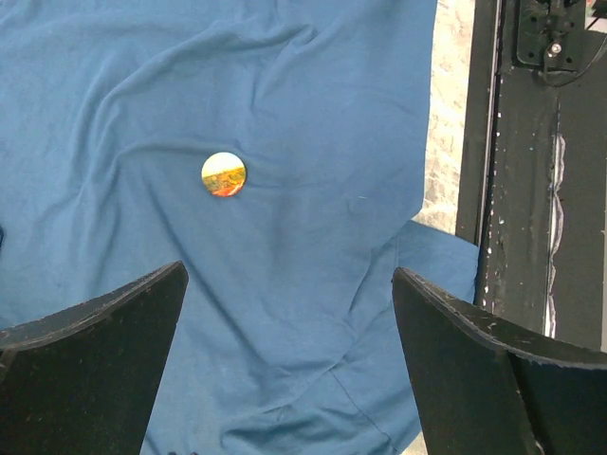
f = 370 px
distance from camera to the spot at x=409, y=433: 0.345 m
the spot at x=409, y=433 / the spot at x=125, y=363 distance: 0.325 m
the spot at x=469, y=344 distance from viewpoint: 0.081 m
the spot at x=17, y=230 distance to camera: 0.361 m
